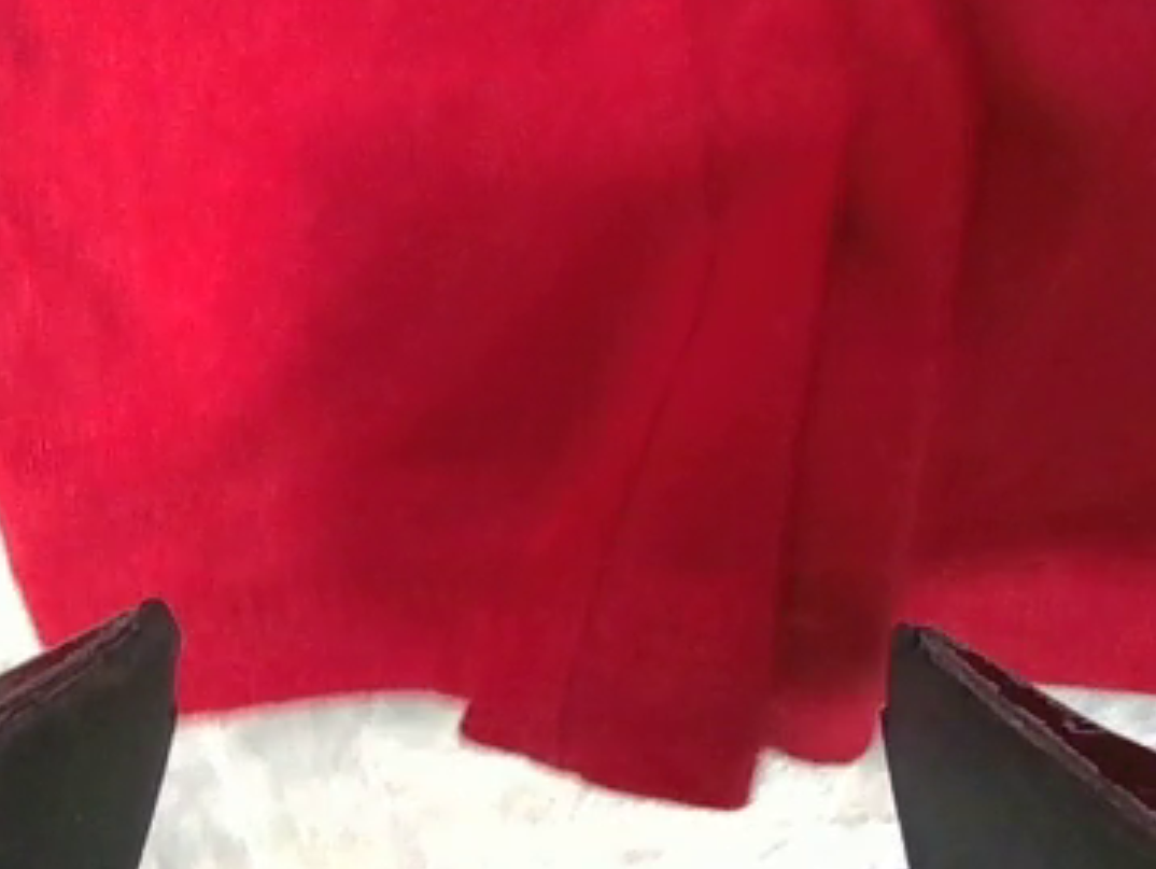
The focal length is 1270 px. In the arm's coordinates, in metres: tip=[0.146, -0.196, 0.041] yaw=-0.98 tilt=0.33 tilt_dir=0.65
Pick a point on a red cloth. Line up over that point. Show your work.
Red cloth: pixel (576, 214)
Where the gripper would land: (540, 518)
Error right in the image ≈ 0.005 m
Error up in the image ≈ 0.043 m
Image right, in the arm's axes = (cos(yaw), sin(yaw)) = (cos(-0.98), sin(-0.98)) = (0.557, -0.830)
Image up, in the arm's axes = (-sin(yaw), cos(yaw)) = (0.830, 0.557)
Move = error right · image right + error up · image up = 0.005 · (0.557, -0.830) + 0.043 · (0.830, 0.557) = (0.038, 0.020) m
New position = tip + move = (0.146, -0.196) + (0.038, 0.020) = (0.184, -0.176) m
Length of the move = √(0.038² + 0.020²) = 0.043 m
Already lined up (within 0.02 m)? 0.043 ≥ 0.02, so no
